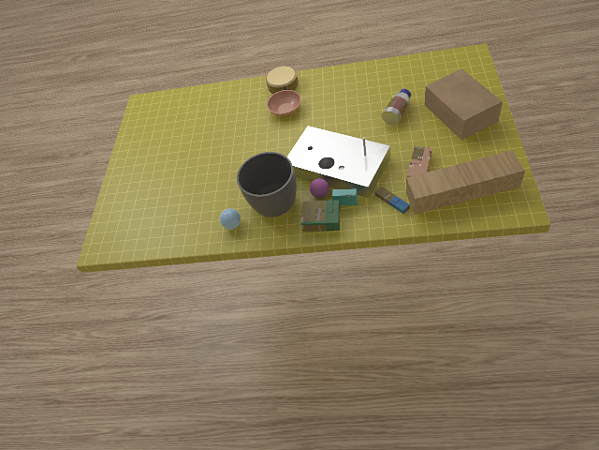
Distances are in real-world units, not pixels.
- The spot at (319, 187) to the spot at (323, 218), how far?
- 7.9 cm.
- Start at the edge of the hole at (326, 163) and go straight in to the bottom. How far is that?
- 3.3 cm.
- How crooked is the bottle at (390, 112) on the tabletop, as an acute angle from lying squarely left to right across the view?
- 59 deg.
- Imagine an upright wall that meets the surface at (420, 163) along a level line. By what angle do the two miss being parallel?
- 90 deg.
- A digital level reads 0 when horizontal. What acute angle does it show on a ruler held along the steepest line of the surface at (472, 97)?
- 0 deg.
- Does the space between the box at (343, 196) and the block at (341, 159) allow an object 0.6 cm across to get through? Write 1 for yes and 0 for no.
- 1
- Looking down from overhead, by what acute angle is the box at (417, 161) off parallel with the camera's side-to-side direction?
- 72 deg.
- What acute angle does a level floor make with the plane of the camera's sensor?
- 36 deg.
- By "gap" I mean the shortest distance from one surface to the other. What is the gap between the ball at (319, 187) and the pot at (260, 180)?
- 2.9 cm.
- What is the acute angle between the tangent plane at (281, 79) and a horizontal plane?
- 1 deg.
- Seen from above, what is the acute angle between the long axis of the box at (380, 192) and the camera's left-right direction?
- 47 deg.
